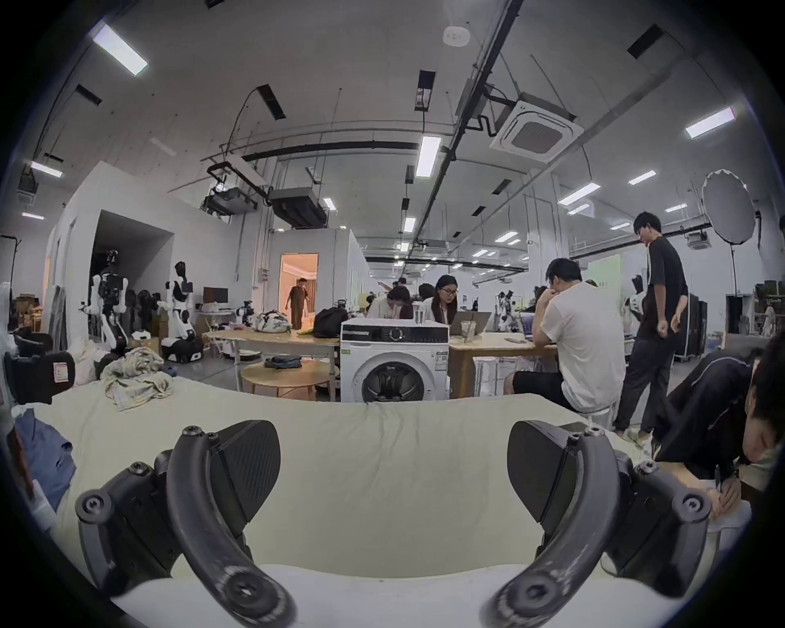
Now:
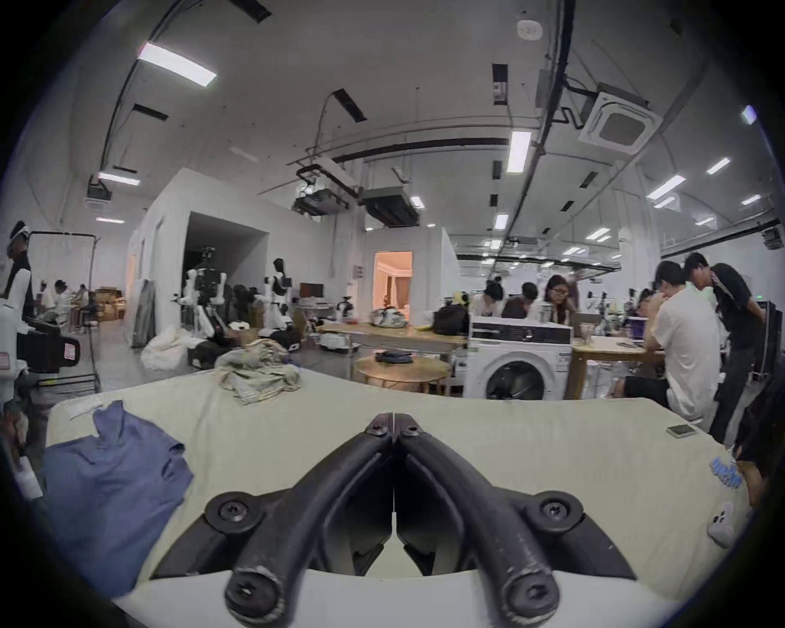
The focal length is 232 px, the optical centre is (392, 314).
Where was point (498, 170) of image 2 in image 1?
[411, 174]
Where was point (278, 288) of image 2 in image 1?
[179, 293]
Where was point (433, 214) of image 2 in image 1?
[344, 216]
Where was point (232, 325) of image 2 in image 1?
[134, 335]
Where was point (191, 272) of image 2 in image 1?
[96, 278]
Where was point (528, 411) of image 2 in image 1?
[384, 413]
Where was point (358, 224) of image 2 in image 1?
[266, 225]
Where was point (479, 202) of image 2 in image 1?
[391, 205]
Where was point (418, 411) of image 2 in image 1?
[268, 415]
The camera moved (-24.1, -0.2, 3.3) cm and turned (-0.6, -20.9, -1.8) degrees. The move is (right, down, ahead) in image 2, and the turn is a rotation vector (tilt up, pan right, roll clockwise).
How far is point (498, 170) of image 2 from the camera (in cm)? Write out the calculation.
Match in image 1: (411, 174)
Lens distortion: too large to triangulate
Depth ≈ 575.9 cm
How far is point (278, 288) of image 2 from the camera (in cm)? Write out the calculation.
Match in image 1: (179, 293)
Lens distortion: too large to triangulate
Depth ≈ 346.8 cm
